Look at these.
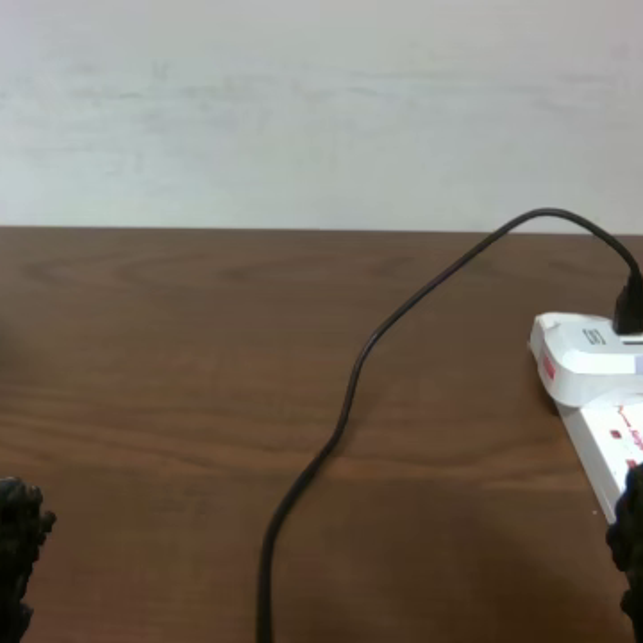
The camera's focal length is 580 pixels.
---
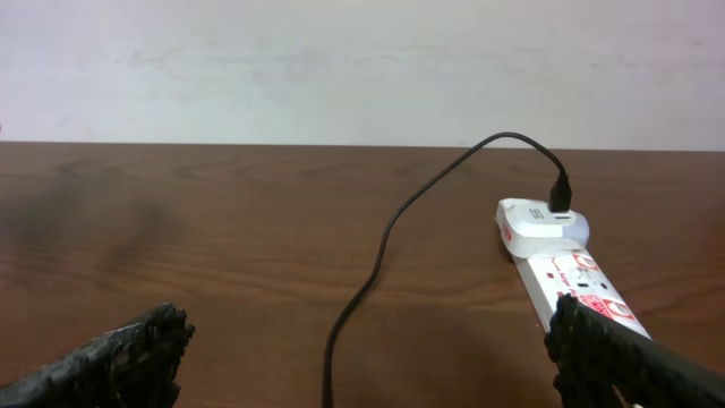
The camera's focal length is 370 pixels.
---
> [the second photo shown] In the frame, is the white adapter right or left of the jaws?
right
